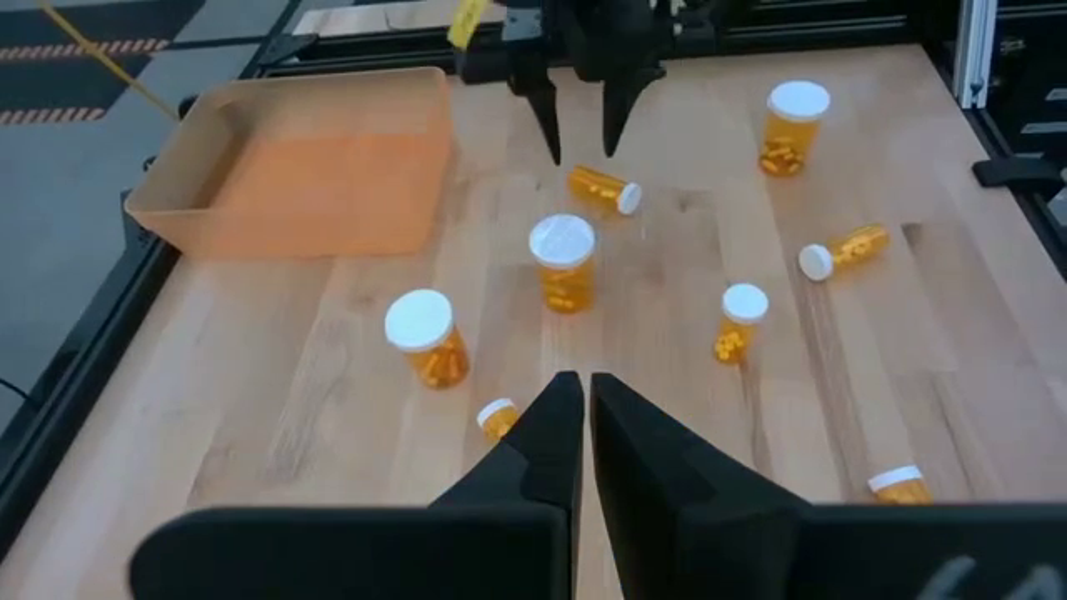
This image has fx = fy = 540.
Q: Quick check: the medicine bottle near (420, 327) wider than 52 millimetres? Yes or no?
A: No
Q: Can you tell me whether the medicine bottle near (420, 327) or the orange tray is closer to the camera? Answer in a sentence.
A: Of the two, the medicine bottle near (420, 327) and the orange tray, the one nearest the camera is the medicine bottle.
